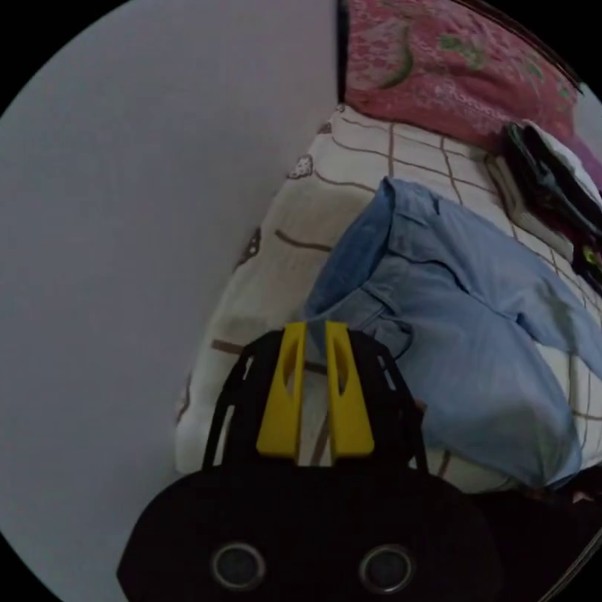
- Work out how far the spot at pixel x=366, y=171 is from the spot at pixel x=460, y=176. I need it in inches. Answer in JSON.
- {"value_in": 14}
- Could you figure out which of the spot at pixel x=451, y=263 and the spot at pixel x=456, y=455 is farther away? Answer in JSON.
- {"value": "spot at pixel x=451, y=263"}
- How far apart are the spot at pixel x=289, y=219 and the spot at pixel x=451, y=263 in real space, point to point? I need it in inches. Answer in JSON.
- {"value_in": 14}
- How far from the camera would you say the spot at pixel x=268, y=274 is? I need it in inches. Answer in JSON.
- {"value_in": 15}
